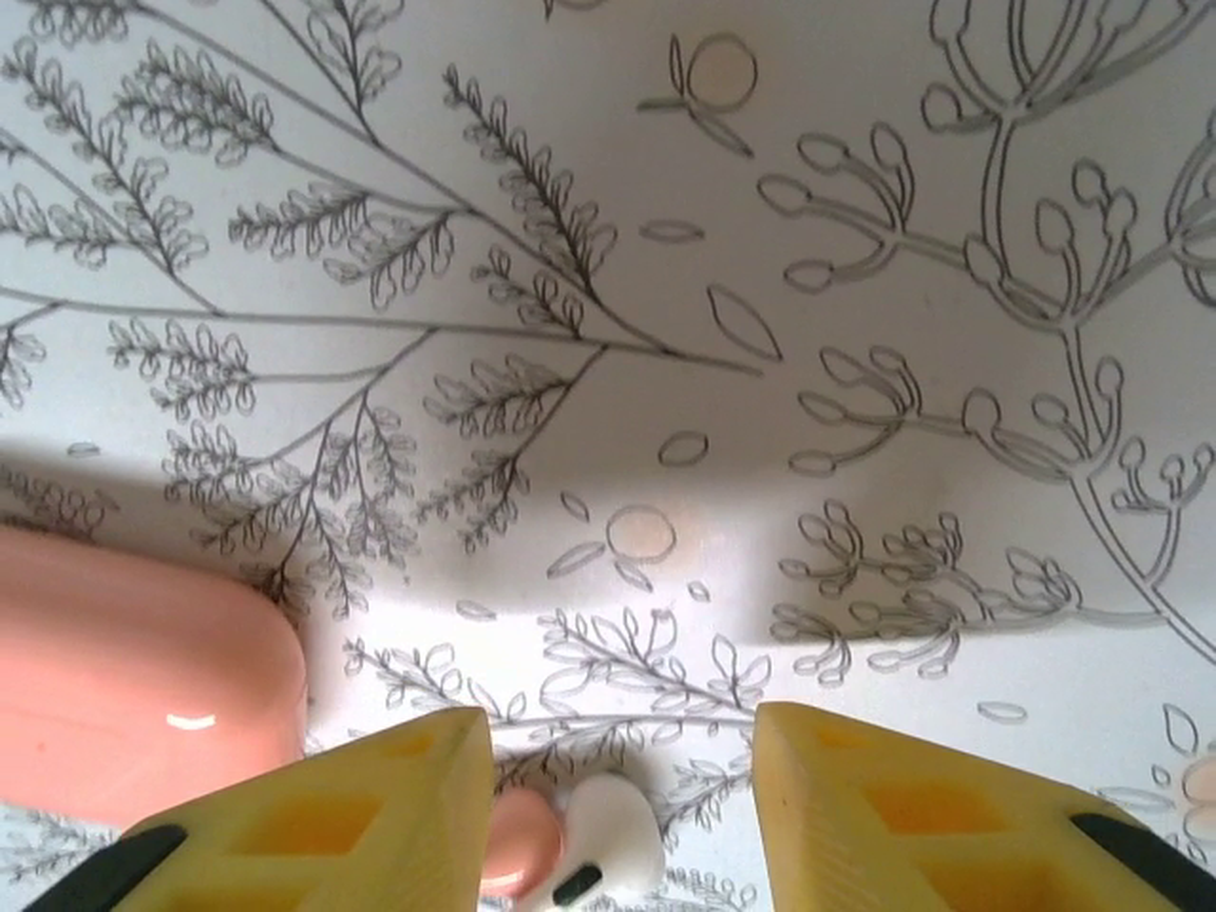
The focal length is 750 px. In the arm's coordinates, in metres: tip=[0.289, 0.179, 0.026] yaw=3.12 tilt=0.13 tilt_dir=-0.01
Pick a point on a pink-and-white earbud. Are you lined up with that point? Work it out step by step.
Pink-and-white earbud: pixel (580, 859)
Going straight down, the gripper lands at: (635, 653)
Error right in the picture ≈ -0.007 m
Error up in the picture ≈ -0.034 m
Picture right, in the arm's axes = (cos(yaw), sin(yaw)) = (cos(3.12), sin(3.12)) = (-1.000, 0.022)
Picture up, in the arm's axes = (-sin(yaw), cos(yaw)) = (-0.022, -1.000)
Move = error right × picture right + error up × picture up = -0.007 × (-1.000, 0.022) + (-0.034) × (-0.022, -1.000) = (0.008, 0.034) m
Goal = tip + move = (0.289, 0.179) + (0.008, 0.034) = (0.297, 0.213) m
Length of the move = √(0.008² + 0.034²) = 0.035 m
Lined up (within 0.02 m)? 0.035 ≥ 0.02, so no
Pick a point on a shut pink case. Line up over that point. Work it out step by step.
Shut pink case: pixel (133, 665)
Going straight down, the gripper lands at: (635, 653)
Error right in the picture ≈ -0.061 m
Error up in the picture ≈ 0.010 m
Picture right, in the arm's axes = (cos(yaw), sin(yaw)) = (cos(3.12), sin(3.12)) = (-1.000, 0.022)
Picture up, in the arm's axes = (-sin(yaw), cos(yaw)) = (-0.022, -1.000)
Move = error right × picture right + error up × picture up = -0.061 × (-1.000, 0.022) + 0.010 × (-0.022, -1.000) = (0.061, -0.011) m
Goal = tip + move = (0.289, 0.179) + (0.061, -0.011) = (0.350, 0.168) m
Length of the move = √(0.061² + (-0.011)²) = 0.062 m
Already lined up (within 0.02 m)? 0.062 ≥ 0.02, so no
